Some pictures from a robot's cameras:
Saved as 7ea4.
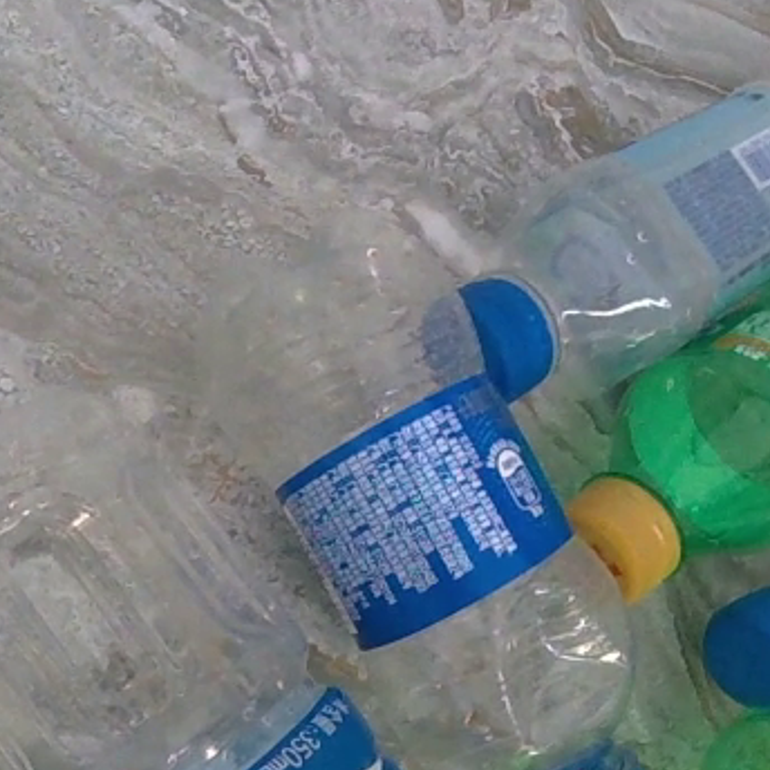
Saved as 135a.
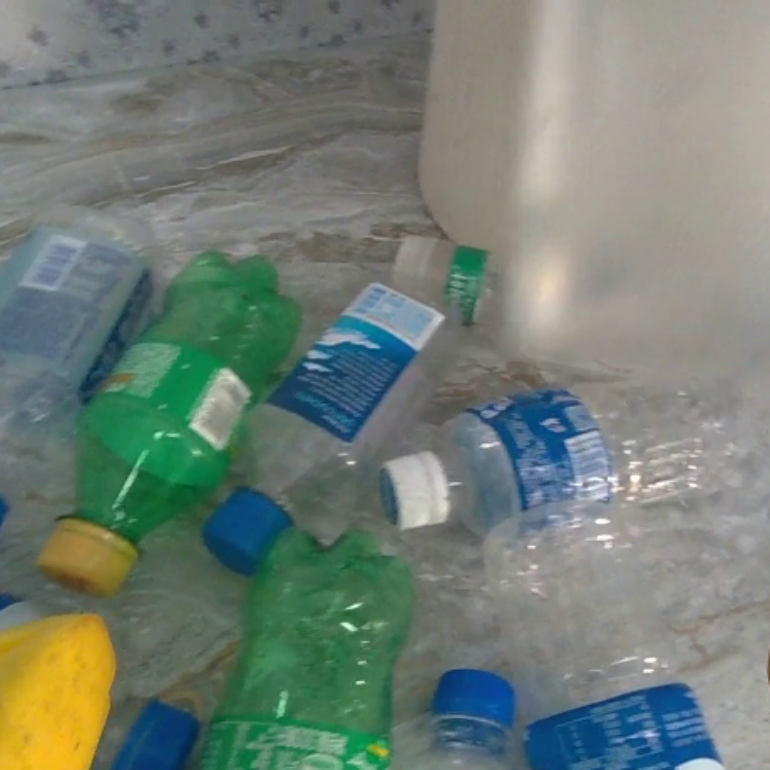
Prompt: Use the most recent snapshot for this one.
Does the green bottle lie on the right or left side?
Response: Left

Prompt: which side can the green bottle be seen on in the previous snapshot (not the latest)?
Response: Right

